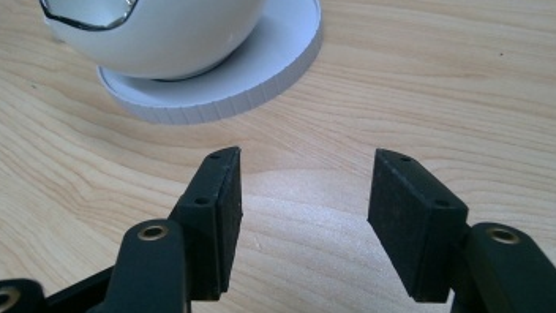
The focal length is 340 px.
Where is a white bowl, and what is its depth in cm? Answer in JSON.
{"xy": [157, 26], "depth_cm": 16.1}
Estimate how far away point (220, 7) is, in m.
0.168
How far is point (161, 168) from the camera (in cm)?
20.0
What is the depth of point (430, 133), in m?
0.184
